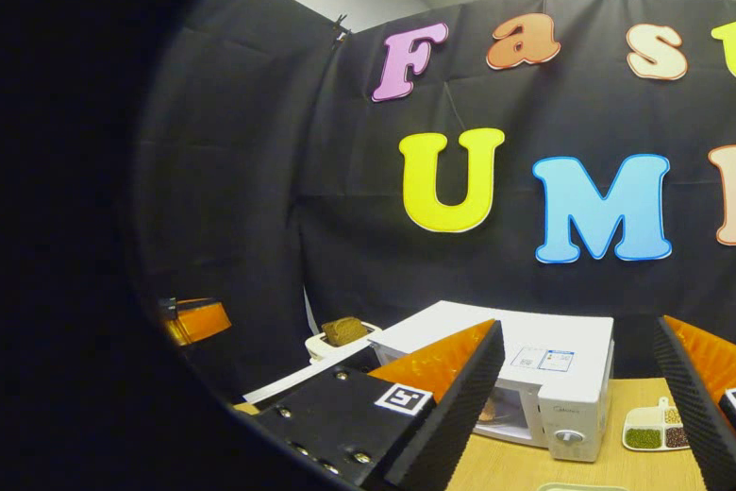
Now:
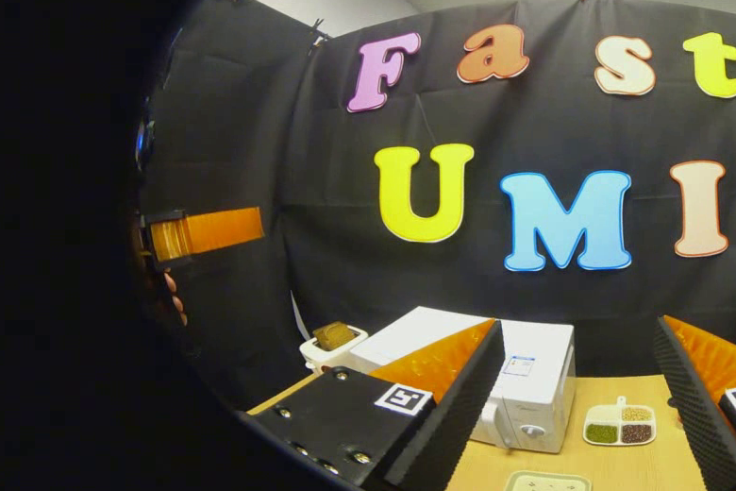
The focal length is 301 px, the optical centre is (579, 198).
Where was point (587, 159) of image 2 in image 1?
[623, 143]
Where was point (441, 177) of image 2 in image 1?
[469, 163]
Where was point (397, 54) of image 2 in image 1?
[424, 44]
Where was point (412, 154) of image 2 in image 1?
[440, 140]
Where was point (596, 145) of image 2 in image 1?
[632, 129]
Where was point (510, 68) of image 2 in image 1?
[541, 54]
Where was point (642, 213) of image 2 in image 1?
[681, 199]
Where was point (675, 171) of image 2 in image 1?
[713, 155]
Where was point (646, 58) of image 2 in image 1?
[677, 45]
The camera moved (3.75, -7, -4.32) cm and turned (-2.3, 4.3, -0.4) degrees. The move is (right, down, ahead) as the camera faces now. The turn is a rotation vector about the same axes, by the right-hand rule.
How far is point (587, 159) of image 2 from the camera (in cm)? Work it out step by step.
Match in image 1: (623, 143)
Lens distortion: too large to triangulate
Depth by eye ~ 78.2 cm
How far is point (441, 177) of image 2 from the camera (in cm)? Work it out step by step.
Match in image 1: (469, 163)
Lens distortion: too large to triangulate
Depth by eye ~ 77.1 cm
